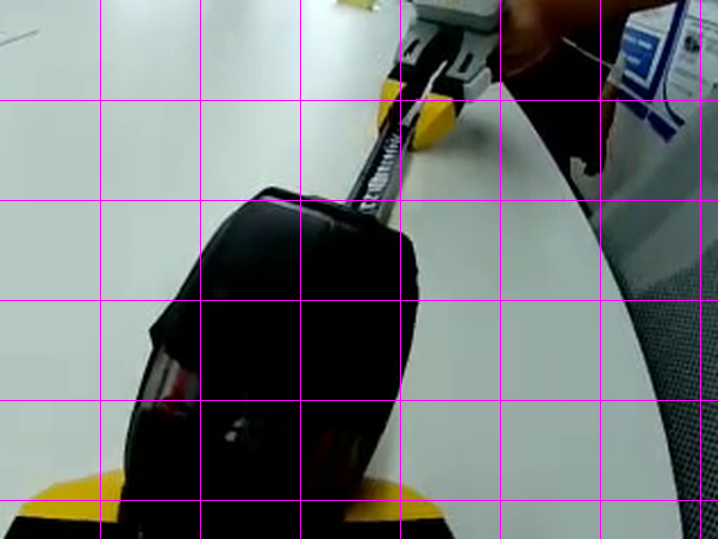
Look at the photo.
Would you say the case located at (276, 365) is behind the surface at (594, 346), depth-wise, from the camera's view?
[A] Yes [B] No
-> B
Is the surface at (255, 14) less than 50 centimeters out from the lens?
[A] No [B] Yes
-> A
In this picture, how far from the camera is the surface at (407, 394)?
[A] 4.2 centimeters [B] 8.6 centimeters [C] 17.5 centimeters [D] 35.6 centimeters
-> C
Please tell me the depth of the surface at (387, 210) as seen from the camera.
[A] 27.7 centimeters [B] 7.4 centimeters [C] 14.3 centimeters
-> A
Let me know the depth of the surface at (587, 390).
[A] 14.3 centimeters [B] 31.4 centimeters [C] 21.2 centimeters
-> C
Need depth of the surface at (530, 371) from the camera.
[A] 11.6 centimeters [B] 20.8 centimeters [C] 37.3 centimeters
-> B
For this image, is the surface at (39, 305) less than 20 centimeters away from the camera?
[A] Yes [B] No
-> A
